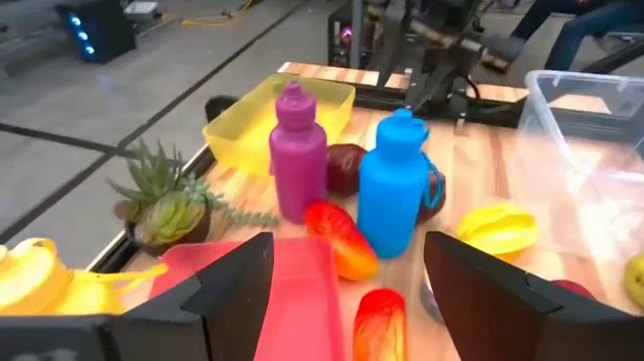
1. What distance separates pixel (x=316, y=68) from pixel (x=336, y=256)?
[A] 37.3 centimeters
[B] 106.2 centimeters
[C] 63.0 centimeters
C
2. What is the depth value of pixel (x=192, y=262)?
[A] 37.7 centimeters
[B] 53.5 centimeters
A
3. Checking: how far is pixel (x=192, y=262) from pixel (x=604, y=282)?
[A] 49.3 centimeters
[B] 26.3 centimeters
A
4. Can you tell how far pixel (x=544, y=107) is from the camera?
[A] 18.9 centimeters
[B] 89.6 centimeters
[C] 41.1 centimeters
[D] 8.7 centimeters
C
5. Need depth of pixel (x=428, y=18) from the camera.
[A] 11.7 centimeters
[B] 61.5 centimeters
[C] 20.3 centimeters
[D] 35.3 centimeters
D
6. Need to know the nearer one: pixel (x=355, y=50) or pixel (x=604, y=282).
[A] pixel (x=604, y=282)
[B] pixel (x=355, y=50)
A
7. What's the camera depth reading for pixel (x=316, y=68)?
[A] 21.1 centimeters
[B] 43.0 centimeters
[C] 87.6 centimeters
C
